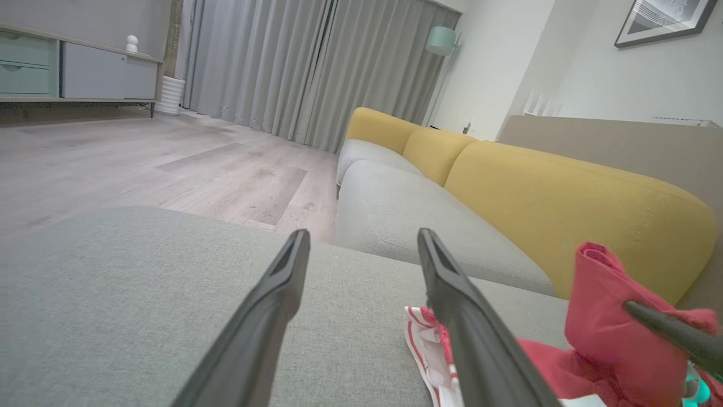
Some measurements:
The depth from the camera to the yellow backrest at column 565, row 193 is 33 in.
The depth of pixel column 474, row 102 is 92 in.
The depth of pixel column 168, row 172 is 57 in.
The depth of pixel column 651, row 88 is 47 in.
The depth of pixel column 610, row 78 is 56 in.
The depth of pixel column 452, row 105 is 110 in.
